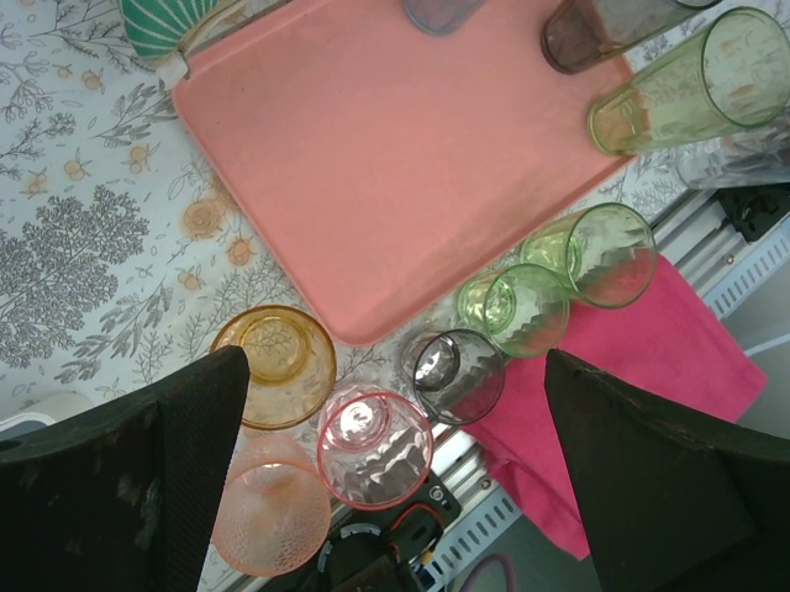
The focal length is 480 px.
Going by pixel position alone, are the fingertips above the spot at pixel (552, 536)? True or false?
True.
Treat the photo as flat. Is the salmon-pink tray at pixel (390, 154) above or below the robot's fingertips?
Above.
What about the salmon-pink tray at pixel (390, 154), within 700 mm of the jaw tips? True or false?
True.
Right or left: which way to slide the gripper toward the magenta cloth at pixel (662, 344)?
Right.
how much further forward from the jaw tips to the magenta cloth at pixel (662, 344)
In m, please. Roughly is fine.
0.18 m.
